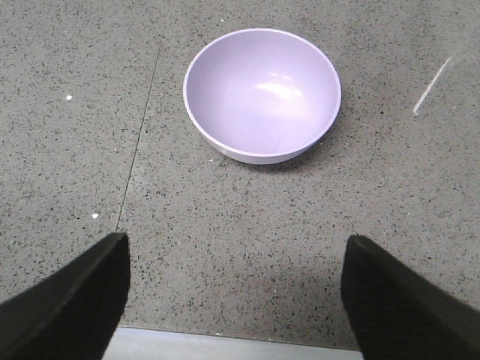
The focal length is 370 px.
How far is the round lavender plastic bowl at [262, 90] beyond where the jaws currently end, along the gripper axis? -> I'd say 26.5 centimetres.
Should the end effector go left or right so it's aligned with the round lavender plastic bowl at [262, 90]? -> My answer: right.
